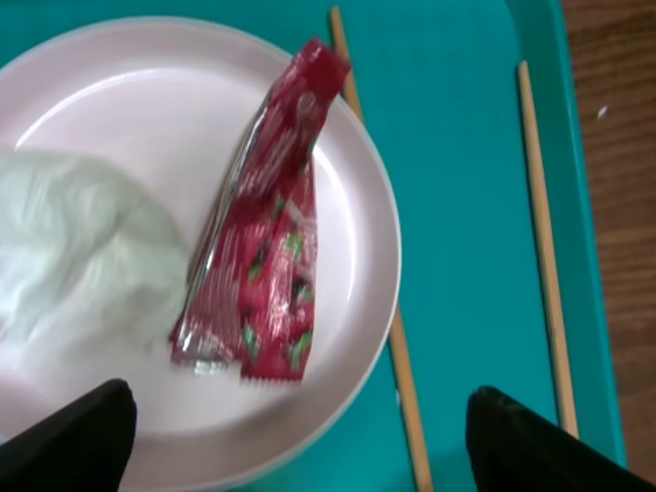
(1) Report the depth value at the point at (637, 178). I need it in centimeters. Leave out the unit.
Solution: 25.8
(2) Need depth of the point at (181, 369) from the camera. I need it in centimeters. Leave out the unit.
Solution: 18.8
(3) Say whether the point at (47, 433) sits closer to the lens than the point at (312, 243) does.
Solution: Yes.
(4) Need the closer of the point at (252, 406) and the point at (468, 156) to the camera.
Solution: point at (252, 406)
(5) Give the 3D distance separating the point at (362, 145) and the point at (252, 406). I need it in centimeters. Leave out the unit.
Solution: 12.4
